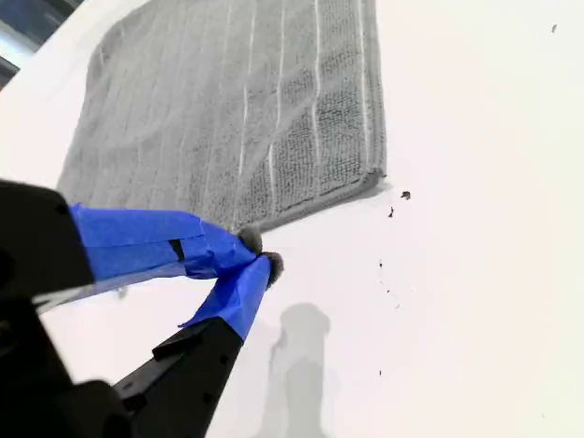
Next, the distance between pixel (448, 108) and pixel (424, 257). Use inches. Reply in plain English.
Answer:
My estimate is 2.5 inches.
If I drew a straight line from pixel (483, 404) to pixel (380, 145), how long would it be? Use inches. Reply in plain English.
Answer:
About 4.1 inches apart.
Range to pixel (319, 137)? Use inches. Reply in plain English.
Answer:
Roughly 8.0 inches from the viewpoint.
